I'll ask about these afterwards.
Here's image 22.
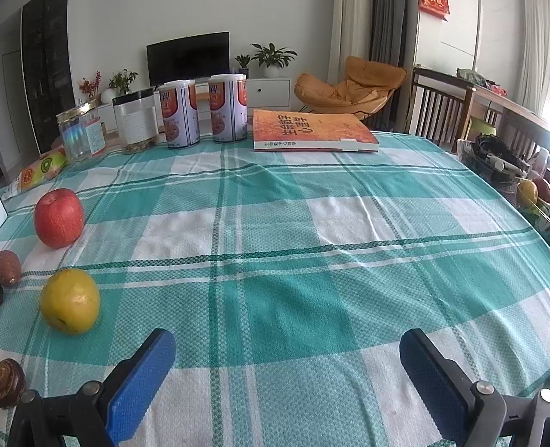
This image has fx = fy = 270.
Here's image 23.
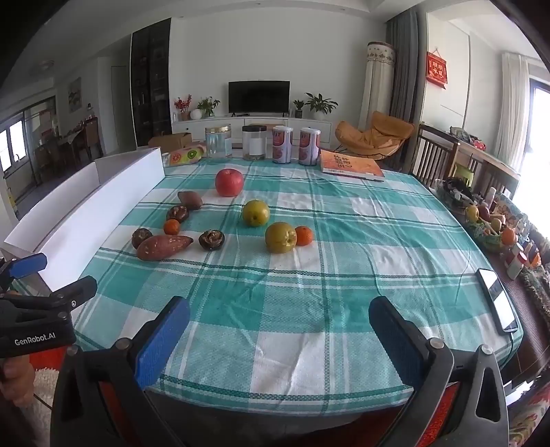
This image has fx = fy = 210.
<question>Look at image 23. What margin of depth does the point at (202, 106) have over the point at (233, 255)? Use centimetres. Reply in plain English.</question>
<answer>Around 222.5 cm deeper.</answer>
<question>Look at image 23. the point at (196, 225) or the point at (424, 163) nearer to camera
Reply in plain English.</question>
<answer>I'd say the point at (196, 225).</answer>
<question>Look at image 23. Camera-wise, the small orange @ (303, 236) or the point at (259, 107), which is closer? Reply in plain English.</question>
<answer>The small orange @ (303, 236), it seems.</answer>
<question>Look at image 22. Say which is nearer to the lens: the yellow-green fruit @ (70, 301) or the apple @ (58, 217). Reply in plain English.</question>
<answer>the yellow-green fruit</answer>
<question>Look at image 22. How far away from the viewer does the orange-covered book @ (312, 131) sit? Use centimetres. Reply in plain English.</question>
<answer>I'd estimate 41.5 cm.</answer>
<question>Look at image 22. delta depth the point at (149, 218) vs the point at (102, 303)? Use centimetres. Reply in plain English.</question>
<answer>9.0 cm behind.</answer>
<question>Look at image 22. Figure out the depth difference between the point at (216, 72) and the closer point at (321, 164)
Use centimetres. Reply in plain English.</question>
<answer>202.6 cm farther.</answer>
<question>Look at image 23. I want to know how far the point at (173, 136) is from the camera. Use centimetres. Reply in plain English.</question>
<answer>Its depth is about 247.8 cm.</answer>
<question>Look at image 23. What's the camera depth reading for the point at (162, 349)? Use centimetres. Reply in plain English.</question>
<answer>Its depth is about 7.2 cm.</answer>
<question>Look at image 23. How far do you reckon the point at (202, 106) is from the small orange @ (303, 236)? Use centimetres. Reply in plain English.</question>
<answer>Roughly 314.4 cm.</answer>
